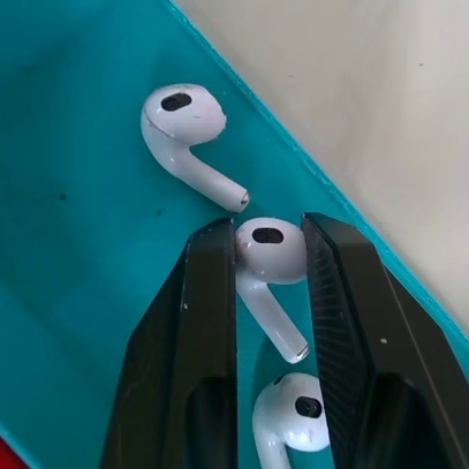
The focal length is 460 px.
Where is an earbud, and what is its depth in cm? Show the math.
Pixel: (271, 247)
Endpoints: (270, 218), (273, 343)
Apparent size = sqrt((273 - 270)^2 + (343 - 218)^2) = 125 px
True size: about 2.8 cm
Distance from the camera = focal length * true size / apparent size = 460 * 2.8 / 125 = 10.3 cm
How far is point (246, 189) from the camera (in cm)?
10.9
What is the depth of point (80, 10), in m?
0.100
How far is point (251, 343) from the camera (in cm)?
10.4
